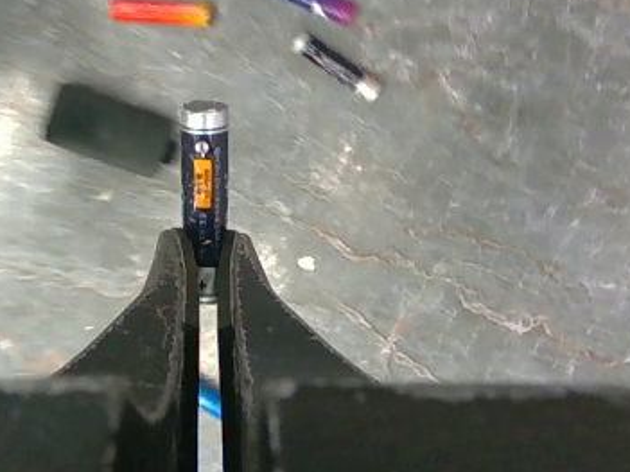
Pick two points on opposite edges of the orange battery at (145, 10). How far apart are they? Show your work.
Actual size ≈ 4.3 cm
Opposite edges: (109, 8), (210, 15)
Size in pixels = √((210 - 109)² + (15 - 8)²) = 101 px
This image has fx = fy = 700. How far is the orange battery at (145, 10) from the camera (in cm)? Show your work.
Depth = focal length · actual size / size in pixels = 700 · 4.3 / 101 = 29.8 cm
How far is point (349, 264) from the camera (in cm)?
32.6
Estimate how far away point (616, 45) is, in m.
0.30
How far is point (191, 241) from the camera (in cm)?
13.8
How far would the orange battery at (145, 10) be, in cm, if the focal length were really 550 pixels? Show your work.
Depth = focal length · actual size / size in pixels = 550 · 4.3 / 101 = 23.4 cm
